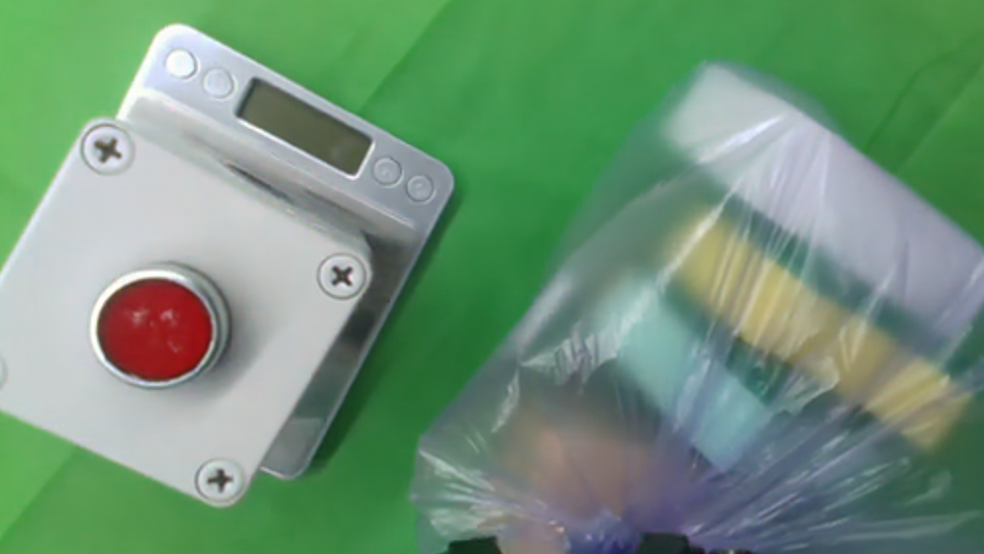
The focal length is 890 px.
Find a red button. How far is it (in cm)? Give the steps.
Position in the image: (155, 321)
Edge pixels: (155, 279), (155, 382)
Size in the image = 382 − 279 = 103 px
Physical size ≈ 2.4 cm
Depth = focal length × physical size ÷ size in the image = 890 × 2.4 ÷ 103 = 20.7 cm
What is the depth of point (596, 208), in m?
0.306
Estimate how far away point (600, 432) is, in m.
0.256
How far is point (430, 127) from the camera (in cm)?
32.2
